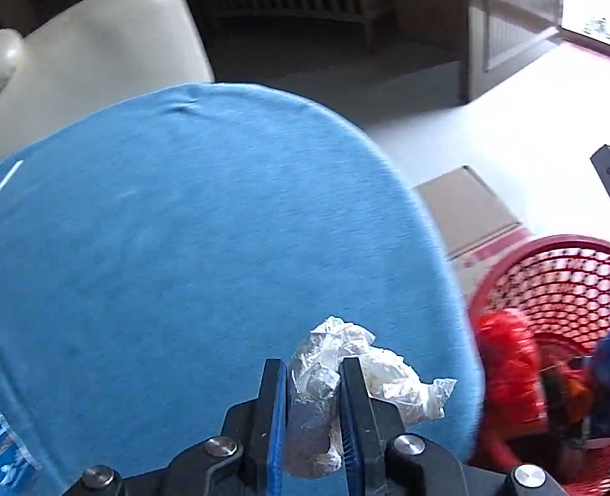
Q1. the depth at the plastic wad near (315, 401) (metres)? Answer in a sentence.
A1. Relative to the camera, the plastic wad near (315, 401) sits at a depth of 0.108 metres.

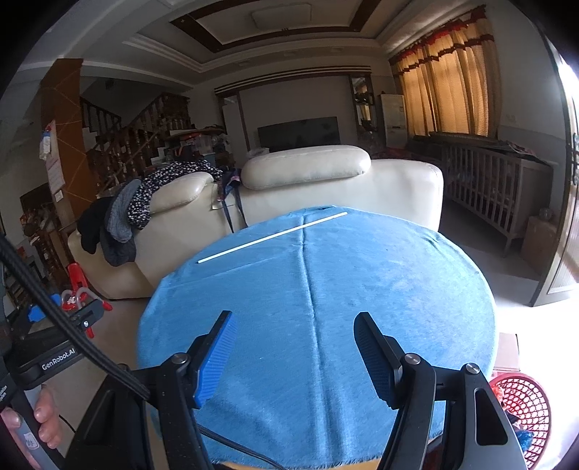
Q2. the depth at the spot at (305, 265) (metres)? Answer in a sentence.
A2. Relative to the camera, the spot at (305, 265) sits at a depth of 0.571 metres.

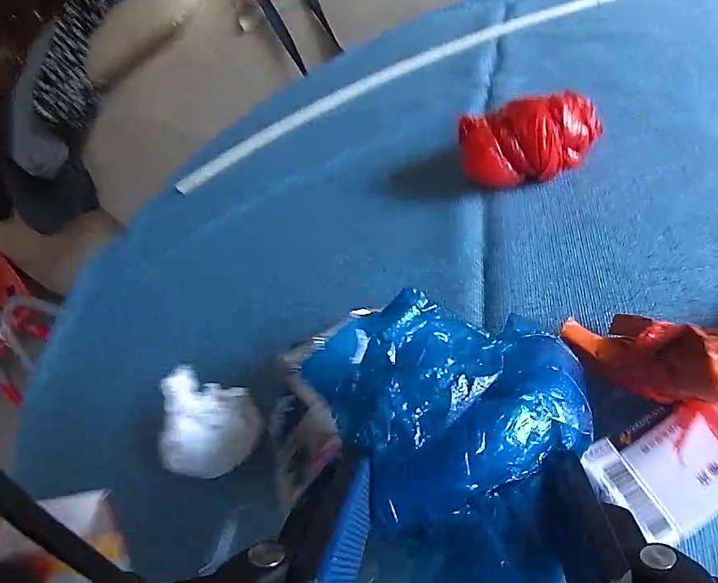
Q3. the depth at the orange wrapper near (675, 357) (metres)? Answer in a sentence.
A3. Relative to the camera, the orange wrapper near (675, 357) sits at a depth of 0.129 metres.

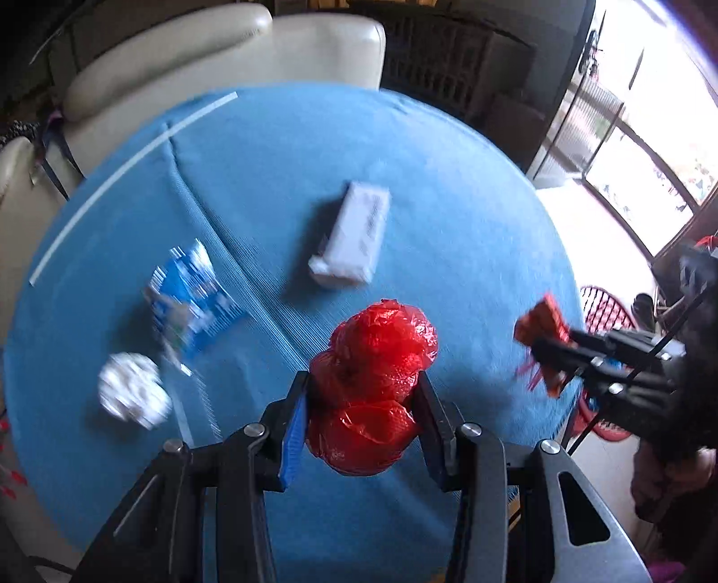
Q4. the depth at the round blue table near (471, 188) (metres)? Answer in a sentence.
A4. Relative to the camera, the round blue table near (471, 188) sits at a depth of 0.291 metres.

